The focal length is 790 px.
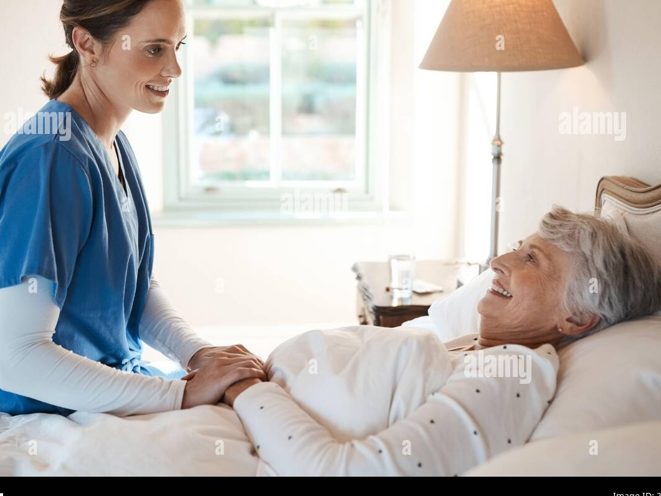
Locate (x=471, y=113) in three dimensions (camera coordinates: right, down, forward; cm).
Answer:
(62, -59, 348)

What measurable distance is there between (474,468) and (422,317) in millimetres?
1110

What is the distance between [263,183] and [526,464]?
10.1 feet

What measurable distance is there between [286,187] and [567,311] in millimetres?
2599

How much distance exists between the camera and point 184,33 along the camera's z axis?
1553 millimetres

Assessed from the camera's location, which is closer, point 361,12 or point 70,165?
point 70,165

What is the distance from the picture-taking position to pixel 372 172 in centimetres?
391

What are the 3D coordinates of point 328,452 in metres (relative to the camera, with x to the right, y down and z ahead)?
(0.00, 0.29, 1.12)

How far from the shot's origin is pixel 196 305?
373cm

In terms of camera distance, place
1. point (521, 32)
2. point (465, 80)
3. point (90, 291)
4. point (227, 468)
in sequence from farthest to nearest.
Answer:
point (465, 80) → point (521, 32) → point (90, 291) → point (227, 468)

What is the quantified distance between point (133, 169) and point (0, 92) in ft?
7.08

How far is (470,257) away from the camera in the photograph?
3.55 m

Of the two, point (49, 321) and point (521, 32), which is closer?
point (49, 321)

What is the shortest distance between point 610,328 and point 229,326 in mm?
2591

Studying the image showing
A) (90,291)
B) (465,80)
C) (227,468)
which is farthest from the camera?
(465,80)

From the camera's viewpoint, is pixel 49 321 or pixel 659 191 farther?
pixel 659 191

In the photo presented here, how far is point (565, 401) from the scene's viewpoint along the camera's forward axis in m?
1.20

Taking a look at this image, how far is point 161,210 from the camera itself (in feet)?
12.5

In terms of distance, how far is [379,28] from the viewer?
380 cm

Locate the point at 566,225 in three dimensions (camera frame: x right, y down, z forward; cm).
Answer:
(43, -4, 145)

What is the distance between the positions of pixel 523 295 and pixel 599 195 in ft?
1.78

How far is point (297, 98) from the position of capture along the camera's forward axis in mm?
3870

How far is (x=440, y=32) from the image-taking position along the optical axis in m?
2.18
